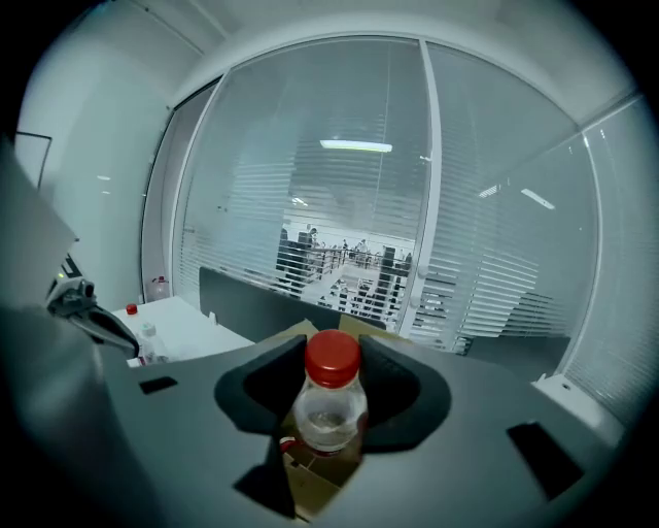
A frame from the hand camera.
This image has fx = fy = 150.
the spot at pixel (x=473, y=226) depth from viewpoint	38 centimetres
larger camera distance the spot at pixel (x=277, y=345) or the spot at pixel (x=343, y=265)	The spot at pixel (x=343, y=265)
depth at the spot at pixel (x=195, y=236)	69 centimetres
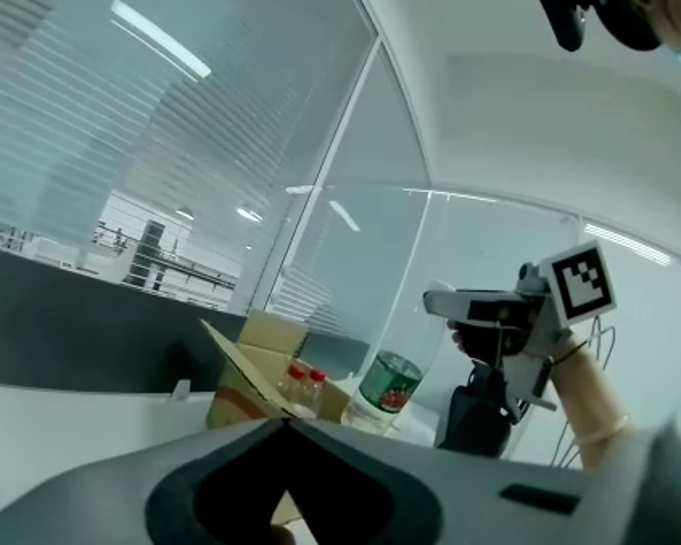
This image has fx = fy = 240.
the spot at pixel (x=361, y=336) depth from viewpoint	148 centimetres
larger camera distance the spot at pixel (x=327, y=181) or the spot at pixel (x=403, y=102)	The spot at pixel (x=403, y=102)
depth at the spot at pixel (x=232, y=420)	38 centimetres
